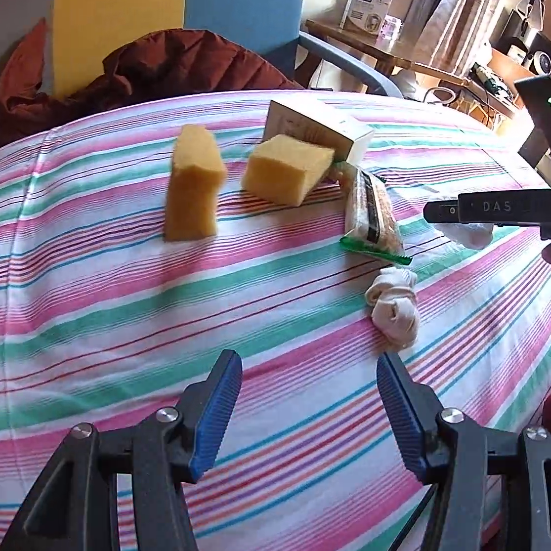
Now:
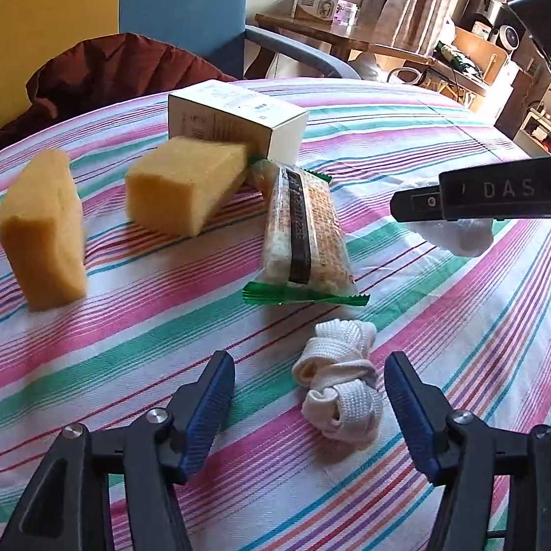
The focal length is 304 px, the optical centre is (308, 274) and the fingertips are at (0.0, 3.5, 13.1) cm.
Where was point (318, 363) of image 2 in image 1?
[385, 288]
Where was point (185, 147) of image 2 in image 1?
[291, 143]
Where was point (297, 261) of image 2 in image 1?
[371, 229]
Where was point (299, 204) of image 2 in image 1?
[371, 195]
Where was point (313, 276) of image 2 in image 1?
[380, 240]
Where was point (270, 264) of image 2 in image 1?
[356, 227]
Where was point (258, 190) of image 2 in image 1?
[336, 182]
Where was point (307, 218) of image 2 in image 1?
[376, 204]
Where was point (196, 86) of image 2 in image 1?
[283, 94]
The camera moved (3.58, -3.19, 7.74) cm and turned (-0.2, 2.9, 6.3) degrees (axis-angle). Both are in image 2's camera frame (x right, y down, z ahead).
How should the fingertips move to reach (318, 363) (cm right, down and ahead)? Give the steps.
Same point in image 1: (385, 288)
Lens distortion: small
With the camera's turn undone = (385, 288) rotated by (0.2, -2.9, -6.3) degrees = (370, 279)
Disparity in y = 279 - 363 = -84 px
Pixels from centre = 279 - 274 = 5 px
Depth = (focal length * move down - pixels from centre * move ahead) / disparity = (304 * (-3.19) - 5 * 7.74) / (-84) = (-969.76 - 38.7) / (-84) = -1008.46 / (-84) = 12.0 cm
Right of the camera = (x - centre x) * depth / focal length = (318 - 308) * 12.0 / 304 = 0.4 cm
Down from the camera = (y - centre y) * depth / focal length = (363 - 274) * 12.0 / 304 = 3.5 cm
From the fingertips = (right, down, depth) - fingertips = (0.4, 3.5, 12.0) - (0.0, 3.5, 13.1) = (0.4, 0.0, -1.1) cm
Between the fingers? yes
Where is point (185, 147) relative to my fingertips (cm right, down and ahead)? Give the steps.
Same point in image 1: (291, 143)
Lens distortion: too large to triangulate
Estimated depth: about 15.8 cm
Right of the camera: about -7.3 cm
Down from the camera: about -7.6 cm
From the fingertips = (right, down, depth) - fingertips = (-7.3, -7.6, 15.8) - (0.0, 3.5, 13.1) = (-7.3, -11.1, 2.7) cm
Between the fingers? no
